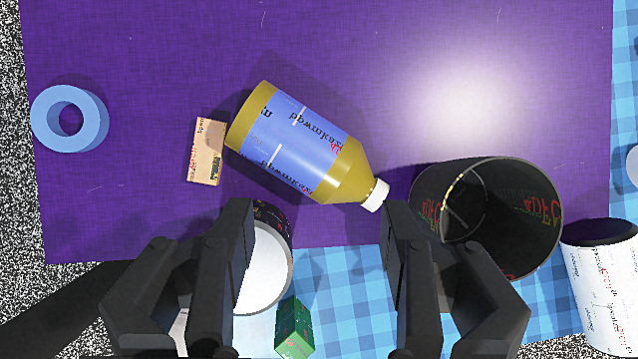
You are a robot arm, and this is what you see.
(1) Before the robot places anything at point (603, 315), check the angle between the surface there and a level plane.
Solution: 56 deg
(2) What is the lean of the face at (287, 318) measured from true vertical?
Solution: 0 deg
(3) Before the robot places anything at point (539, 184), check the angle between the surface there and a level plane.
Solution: 88 deg
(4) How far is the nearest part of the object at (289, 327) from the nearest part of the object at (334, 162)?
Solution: 10 centimeters
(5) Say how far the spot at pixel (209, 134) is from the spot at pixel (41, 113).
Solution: 15 centimeters
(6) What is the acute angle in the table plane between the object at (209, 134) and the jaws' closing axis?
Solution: 80 deg
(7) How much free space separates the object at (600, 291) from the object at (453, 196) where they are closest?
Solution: 7 centimeters
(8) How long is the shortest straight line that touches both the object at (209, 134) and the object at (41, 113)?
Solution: 8 centimeters
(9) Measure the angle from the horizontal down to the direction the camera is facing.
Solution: 84 deg
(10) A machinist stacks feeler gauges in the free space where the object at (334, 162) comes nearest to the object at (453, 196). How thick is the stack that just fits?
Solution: 3 centimeters
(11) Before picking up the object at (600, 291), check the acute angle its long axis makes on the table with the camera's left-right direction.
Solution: 71 deg
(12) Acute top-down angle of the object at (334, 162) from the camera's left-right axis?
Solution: 32 deg
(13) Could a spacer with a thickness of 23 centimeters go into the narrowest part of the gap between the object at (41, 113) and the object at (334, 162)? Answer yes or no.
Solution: no
